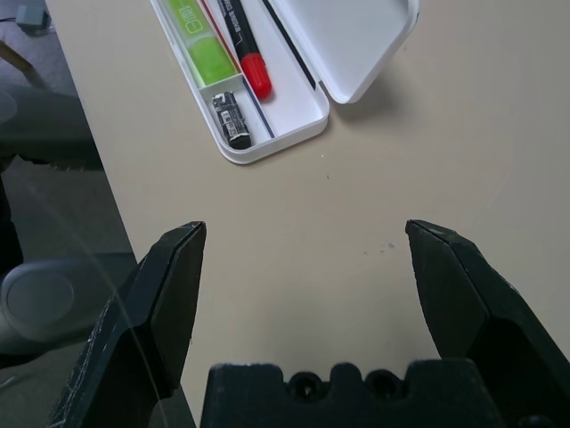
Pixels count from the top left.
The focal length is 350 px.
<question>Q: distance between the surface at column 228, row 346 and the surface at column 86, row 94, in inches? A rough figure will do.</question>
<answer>9 inches.</answer>
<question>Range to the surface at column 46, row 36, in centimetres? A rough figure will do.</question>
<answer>120 centimetres.</answer>
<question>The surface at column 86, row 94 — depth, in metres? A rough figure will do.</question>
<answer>0.27 metres.</answer>
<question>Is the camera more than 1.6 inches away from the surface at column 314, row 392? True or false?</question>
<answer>True.</answer>
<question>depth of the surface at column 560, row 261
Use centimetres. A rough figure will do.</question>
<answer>24 centimetres.</answer>
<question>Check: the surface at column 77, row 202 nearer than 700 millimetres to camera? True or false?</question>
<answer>False.</answer>
